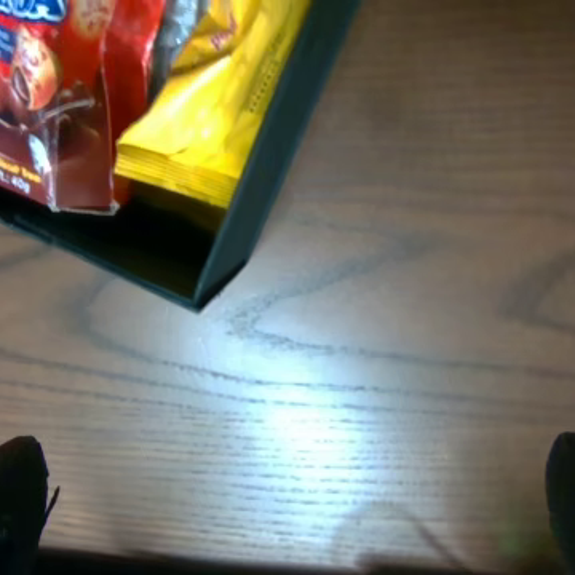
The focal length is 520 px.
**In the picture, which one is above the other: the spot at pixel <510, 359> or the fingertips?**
The spot at pixel <510, 359>

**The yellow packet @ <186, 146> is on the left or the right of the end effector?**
Left

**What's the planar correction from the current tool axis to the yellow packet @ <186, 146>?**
3.8 cm left and 3.9 cm up

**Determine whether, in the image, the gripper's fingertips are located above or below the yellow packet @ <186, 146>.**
Below

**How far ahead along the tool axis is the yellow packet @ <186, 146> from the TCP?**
11.8 cm

